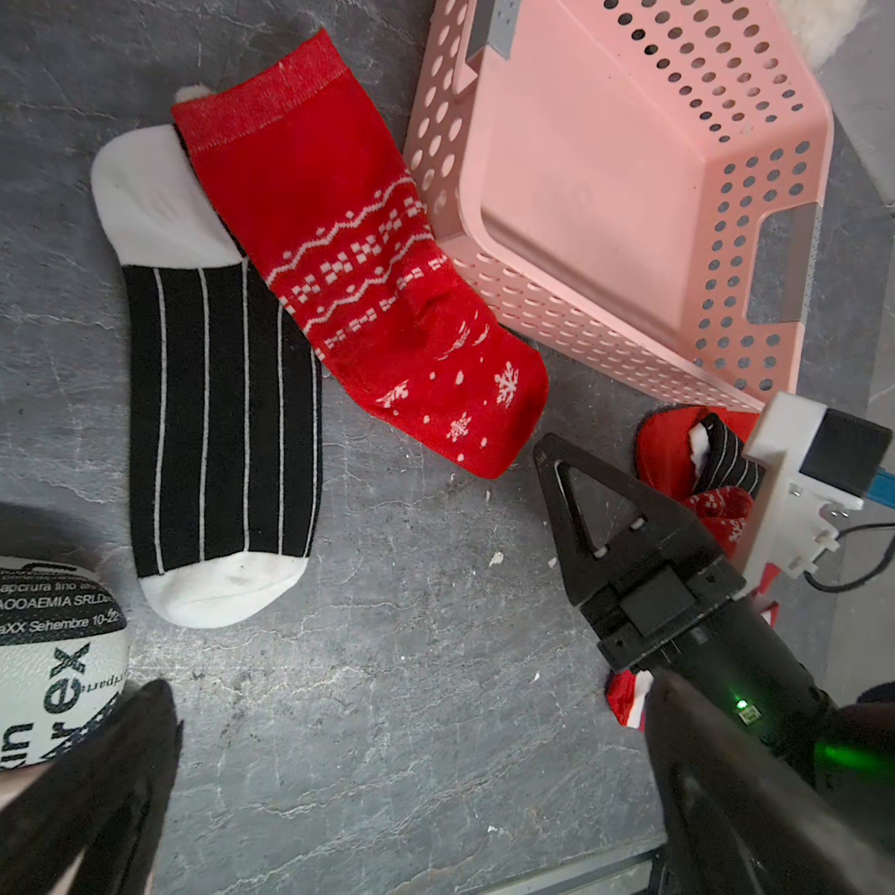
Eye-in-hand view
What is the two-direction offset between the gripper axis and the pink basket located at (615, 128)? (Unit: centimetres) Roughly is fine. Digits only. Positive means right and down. 14, -10
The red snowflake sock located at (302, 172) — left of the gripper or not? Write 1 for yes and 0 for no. 1
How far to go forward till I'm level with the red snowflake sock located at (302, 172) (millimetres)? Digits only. 164
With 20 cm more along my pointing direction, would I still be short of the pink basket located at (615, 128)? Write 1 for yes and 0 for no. 1
